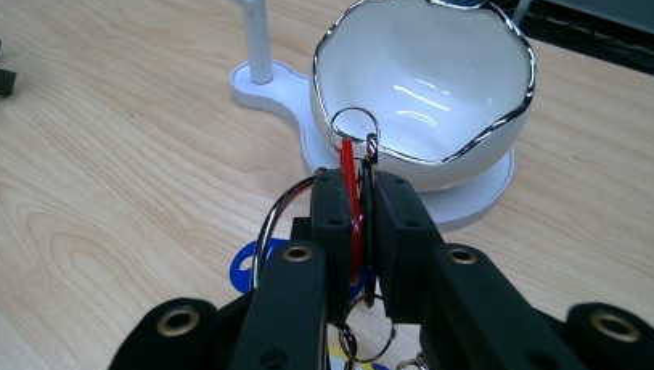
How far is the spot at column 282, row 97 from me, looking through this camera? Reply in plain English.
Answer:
Around 30.8 centimetres.
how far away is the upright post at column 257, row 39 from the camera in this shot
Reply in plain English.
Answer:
28.9 centimetres from the camera.
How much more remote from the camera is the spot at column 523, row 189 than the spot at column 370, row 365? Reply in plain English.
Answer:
Approximately 7.7 centimetres.
